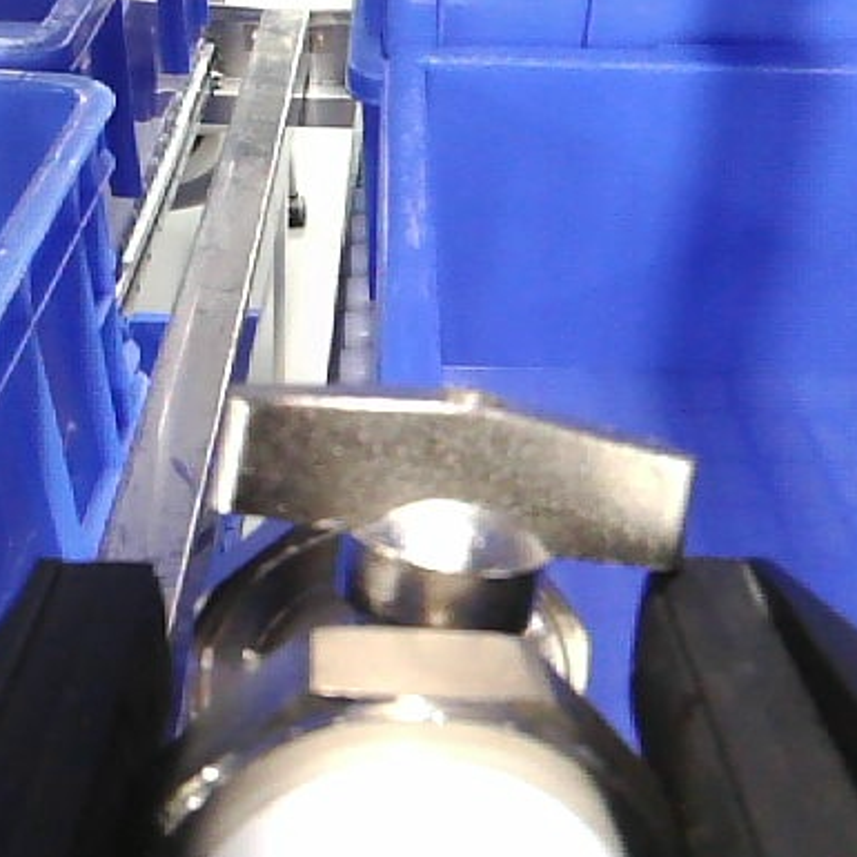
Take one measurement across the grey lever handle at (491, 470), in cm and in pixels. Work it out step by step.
Real size ≈ 5.0 cm
Edges: (221, 437), (689, 495)
Size in pixels = sqrt((689 - 221)^2 + (495 - 437)^2) = 472 px
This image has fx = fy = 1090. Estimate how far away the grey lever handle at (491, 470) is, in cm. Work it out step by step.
Depth = focal length * real size / size in pixels = 1090 * 5.0 / 472 = 11.5 cm
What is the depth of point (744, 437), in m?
0.53
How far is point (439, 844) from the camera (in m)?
0.08
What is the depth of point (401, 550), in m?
0.11
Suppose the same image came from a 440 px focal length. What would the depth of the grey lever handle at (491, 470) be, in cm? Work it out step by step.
Depth = focal length * real size / size in pixels = 440 * 5.0 / 472 = 4.7 cm
